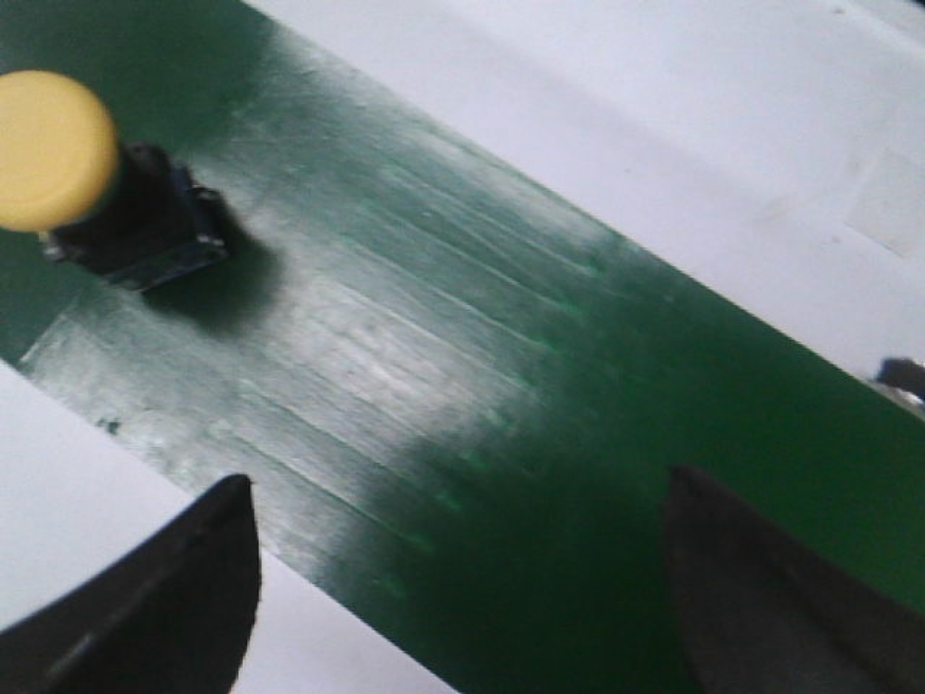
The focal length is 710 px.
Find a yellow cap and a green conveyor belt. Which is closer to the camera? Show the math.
Yellow cap: pixel (59, 143), depth: about 14.7 cm
Green conveyor belt: pixel (457, 382), depth: about 22.5 cm
Comparison: 14.7 < 22.5
Closer to the camera: yellow cap
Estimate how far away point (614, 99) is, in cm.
31.5
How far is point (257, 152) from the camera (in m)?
0.240
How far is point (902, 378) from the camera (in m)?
0.254
